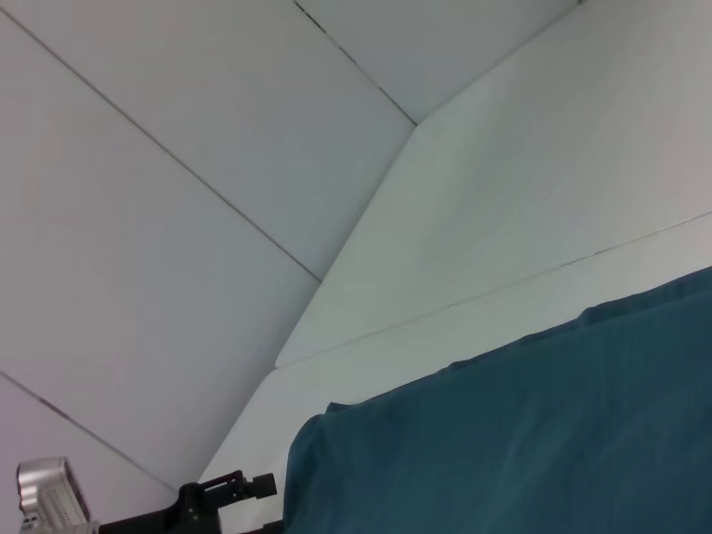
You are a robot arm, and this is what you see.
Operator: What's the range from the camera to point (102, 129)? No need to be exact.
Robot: I'd estimate 1012 millimetres.
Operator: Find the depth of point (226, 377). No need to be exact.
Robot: 1024 millimetres from the camera.
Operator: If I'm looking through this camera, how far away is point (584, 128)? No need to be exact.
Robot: Roughly 706 millimetres from the viewpoint.
